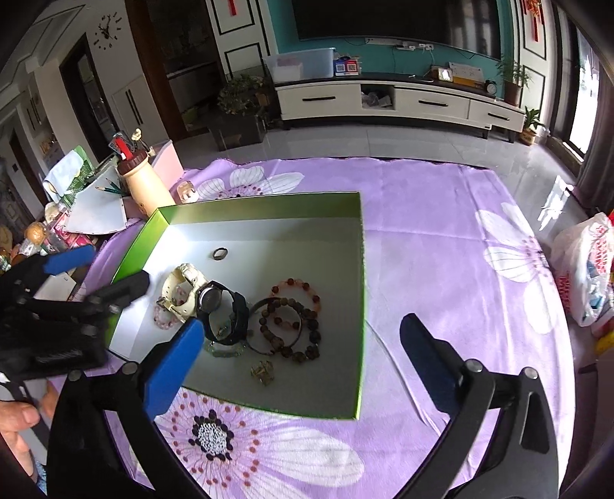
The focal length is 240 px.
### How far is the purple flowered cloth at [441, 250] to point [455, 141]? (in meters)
1.633 m.

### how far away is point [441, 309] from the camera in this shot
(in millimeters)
210 mm.

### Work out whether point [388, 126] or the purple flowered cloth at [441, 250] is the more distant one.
Point [388, 126].

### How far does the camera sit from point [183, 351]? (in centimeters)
8.6 cm.

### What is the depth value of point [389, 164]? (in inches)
15.6 in.

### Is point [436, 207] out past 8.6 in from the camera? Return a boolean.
True

